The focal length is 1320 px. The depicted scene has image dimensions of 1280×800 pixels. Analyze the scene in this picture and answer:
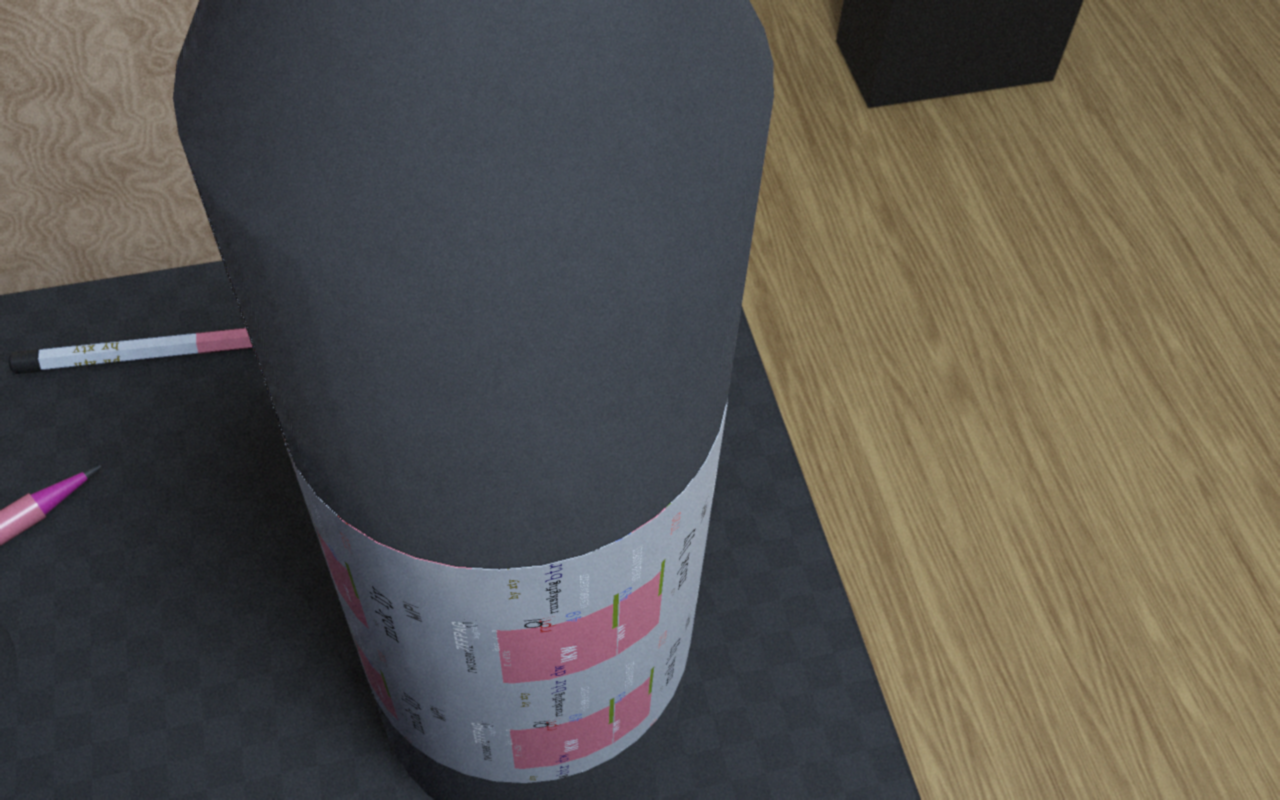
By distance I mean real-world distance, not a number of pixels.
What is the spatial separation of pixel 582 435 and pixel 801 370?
112.7 cm

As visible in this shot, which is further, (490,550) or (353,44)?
(490,550)

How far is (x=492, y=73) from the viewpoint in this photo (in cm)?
15.8

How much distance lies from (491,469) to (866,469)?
107.5 centimetres

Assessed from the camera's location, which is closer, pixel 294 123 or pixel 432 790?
pixel 294 123

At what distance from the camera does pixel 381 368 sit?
18.7cm

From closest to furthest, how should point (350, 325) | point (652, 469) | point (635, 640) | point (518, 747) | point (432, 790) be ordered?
1. point (350, 325)
2. point (652, 469)
3. point (635, 640)
4. point (518, 747)
5. point (432, 790)

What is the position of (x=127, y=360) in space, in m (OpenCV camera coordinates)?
(-0.172, -0.013, 0.443)

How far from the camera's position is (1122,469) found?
1.26 m

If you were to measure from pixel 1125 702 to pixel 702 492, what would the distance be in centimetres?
98.8

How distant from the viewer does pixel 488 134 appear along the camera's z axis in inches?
6.35

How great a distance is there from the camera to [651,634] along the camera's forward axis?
0.29 meters

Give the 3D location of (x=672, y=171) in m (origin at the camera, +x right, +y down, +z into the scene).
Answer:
(0.004, -0.030, 0.174)

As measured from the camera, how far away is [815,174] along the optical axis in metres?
1.47

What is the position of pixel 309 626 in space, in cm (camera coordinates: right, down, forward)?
(-9.9, 6.8, 39.4)

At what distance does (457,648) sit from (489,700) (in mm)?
26

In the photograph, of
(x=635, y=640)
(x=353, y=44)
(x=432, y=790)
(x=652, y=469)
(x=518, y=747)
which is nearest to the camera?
(x=353, y=44)

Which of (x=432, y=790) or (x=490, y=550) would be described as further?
(x=432, y=790)

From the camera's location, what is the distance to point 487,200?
0.17 metres

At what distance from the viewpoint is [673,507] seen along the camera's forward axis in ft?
0.81

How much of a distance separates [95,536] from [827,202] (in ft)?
3.72

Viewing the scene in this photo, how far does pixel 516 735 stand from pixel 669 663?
0.133 feet

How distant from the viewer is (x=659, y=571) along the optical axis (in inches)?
10.36
